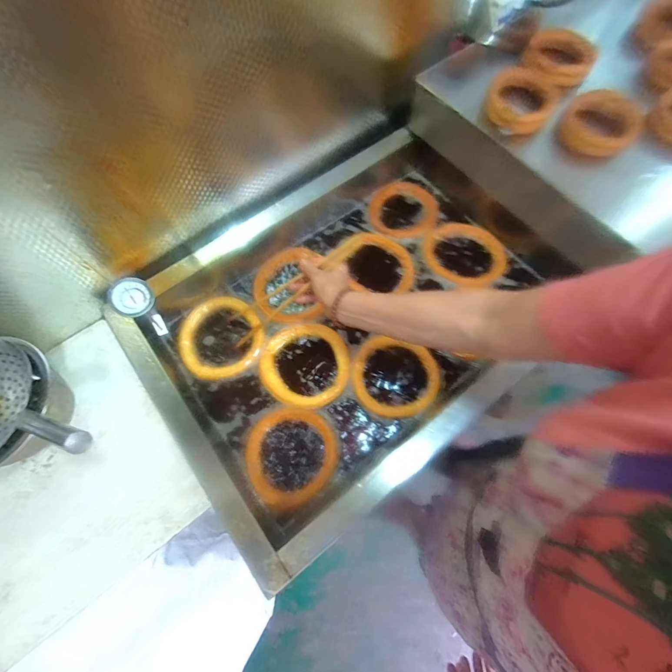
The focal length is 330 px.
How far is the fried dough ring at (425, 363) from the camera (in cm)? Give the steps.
Opposite edges: (350, 377), (441, 377)
True span: about 18.1 cm
Apparent span = 441 - 350 = 91 px
Depth = focal length * true span / apparent span = 330 * 18.1 / 91 = 65.6 cm
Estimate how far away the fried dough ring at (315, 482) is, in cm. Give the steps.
Opposite edges: (284, 407), (284, 510)
True span: about 18.8 cm
Apparent span = 510 - 407 = 103 px
Depth = focal length * true span / apparent span = 330 * 18.8 / 103 = 60.2 cm
